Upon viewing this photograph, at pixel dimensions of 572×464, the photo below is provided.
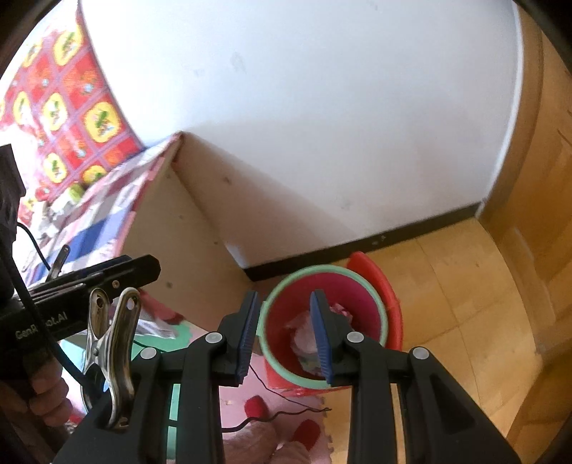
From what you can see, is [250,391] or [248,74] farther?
[250,391]

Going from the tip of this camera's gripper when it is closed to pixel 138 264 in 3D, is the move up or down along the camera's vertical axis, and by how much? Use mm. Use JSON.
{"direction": "up", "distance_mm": 22}

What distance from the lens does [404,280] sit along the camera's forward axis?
847 millimetres

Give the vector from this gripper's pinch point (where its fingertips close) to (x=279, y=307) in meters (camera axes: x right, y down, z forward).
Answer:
(-0.016, 0.103, 0.312)

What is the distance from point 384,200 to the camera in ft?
2.438

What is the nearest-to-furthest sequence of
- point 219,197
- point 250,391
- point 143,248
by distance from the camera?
point 143,248, point 219,197, point 250,391

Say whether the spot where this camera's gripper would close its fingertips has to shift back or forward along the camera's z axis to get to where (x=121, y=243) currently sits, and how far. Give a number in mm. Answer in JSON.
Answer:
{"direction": "forward", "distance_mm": 80}

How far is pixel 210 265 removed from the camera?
1.989 ft

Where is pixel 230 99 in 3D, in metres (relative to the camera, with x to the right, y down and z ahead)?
(-0.125, -0.316, 0.412)

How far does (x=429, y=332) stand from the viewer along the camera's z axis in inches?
27.03

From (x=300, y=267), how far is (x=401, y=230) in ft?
1.625

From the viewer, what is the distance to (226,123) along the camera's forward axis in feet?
1.500

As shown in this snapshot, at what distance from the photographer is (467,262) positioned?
801 millimetres

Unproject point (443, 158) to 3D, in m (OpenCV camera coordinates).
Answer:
(0.575, -0.299, 0.613)

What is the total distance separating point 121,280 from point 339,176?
635mm

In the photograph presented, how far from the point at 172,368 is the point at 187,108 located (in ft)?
1.715

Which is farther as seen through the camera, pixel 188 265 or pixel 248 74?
pixel 188 265

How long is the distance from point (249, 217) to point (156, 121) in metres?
0.417

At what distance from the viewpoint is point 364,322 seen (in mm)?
456

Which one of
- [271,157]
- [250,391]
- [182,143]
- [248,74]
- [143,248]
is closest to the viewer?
[143,248]

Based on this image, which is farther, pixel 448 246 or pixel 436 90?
pixel 448 246

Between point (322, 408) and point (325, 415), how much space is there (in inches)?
1.21

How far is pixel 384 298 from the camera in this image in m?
0.383

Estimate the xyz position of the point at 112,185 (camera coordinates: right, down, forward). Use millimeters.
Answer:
(-362, -114, 344)

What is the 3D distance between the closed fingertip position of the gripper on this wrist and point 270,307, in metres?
0.295

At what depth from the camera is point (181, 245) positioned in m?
0.474

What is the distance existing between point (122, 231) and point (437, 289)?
1050mm
